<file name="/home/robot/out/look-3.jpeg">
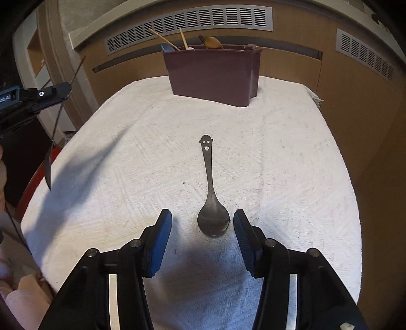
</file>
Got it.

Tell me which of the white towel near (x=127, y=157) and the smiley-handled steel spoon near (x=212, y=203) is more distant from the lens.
The white towel.

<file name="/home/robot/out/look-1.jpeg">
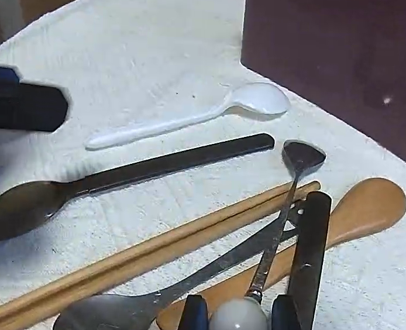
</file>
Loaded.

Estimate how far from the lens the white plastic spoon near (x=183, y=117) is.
Approx. 8.7 in.

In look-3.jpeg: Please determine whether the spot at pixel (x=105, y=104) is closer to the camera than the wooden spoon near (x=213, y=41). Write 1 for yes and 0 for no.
0

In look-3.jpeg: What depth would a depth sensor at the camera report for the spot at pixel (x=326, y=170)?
Approx. 5.9 in.

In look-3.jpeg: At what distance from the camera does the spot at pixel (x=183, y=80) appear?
Approx. 10.7 in.

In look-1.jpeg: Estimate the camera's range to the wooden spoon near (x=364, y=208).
Approx. 6.7 in.

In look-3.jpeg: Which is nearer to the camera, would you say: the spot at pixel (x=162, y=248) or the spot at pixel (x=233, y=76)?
The spot at pixel (x=162, y=248).

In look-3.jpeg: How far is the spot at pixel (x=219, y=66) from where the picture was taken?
Approx. 8.3 in.

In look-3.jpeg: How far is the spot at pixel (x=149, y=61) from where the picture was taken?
Approx. 16.5 in.

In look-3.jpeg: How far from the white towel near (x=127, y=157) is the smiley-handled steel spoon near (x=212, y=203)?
Approx. 5.4 in.

